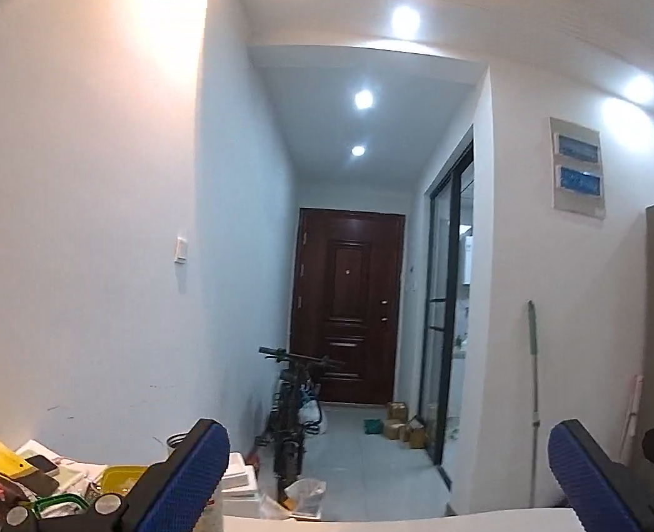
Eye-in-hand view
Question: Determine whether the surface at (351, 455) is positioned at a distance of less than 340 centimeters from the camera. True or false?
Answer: true

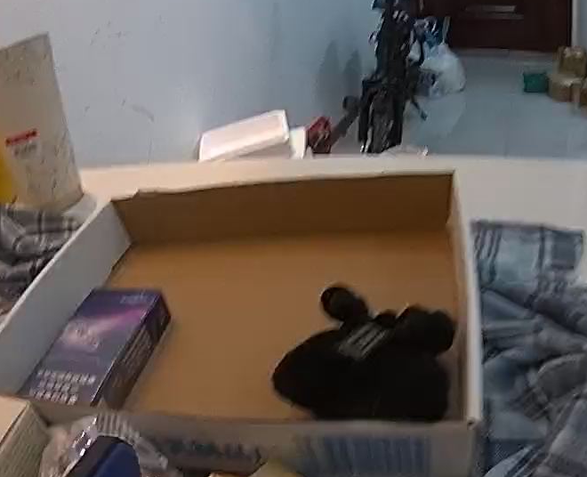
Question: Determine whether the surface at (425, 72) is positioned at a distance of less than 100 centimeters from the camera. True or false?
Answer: false

